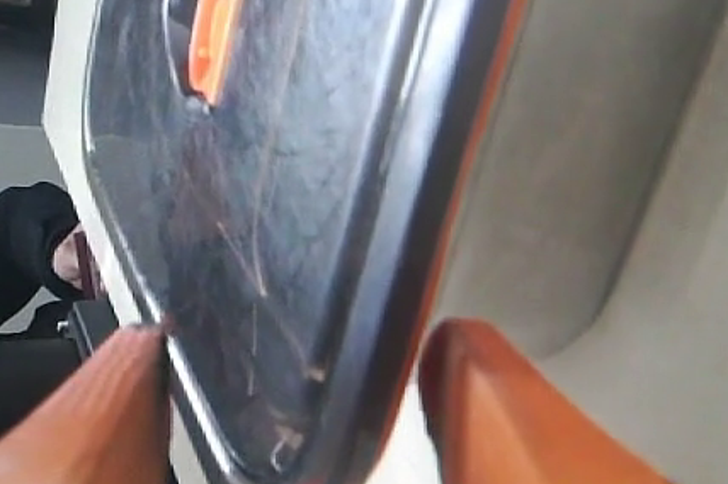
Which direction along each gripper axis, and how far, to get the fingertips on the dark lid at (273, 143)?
Left: 0.6 cm, up: 2.3 cm and forward: 3.8 cm

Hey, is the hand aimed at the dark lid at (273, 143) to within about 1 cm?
No

